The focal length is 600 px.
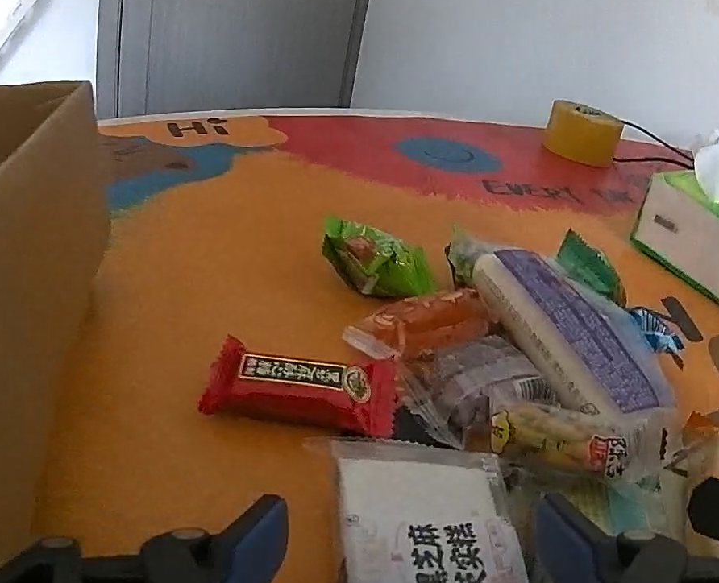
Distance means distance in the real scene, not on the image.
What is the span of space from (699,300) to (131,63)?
5.877 feet

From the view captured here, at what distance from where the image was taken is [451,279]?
1.089 ft

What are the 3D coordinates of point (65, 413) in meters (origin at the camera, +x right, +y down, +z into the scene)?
(-0.113, 0.043, 0.207)

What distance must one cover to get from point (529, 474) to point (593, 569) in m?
0.09

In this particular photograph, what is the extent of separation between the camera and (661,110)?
91.1 centimetres

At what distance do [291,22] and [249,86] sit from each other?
254 mm

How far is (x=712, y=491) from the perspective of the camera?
0.466 feet

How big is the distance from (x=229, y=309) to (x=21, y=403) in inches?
5.31

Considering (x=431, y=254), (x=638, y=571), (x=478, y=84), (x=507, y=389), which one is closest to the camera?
(x=638, y=571)

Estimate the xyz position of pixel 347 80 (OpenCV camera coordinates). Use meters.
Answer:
(-0.051, -0.746, 2.035)

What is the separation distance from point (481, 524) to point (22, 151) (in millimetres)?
179

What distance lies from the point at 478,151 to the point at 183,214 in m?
0.30

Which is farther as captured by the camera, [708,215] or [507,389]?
[708,215]

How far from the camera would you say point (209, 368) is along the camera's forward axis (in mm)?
221

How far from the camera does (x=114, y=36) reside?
162.3 centimetres

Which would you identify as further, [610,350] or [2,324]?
[610,350]

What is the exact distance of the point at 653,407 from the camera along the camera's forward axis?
207 millimetres

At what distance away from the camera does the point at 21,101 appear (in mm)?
224

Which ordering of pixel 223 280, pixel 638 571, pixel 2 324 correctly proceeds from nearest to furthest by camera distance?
pixel 638 571 → pixel 2 324 → pixel 223 280

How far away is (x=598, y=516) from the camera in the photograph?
0.560ft

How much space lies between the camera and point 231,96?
190.9 centimetres

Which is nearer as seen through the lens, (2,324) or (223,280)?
(2,324)

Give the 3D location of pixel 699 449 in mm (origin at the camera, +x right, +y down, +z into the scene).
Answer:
(138, 62, 210)
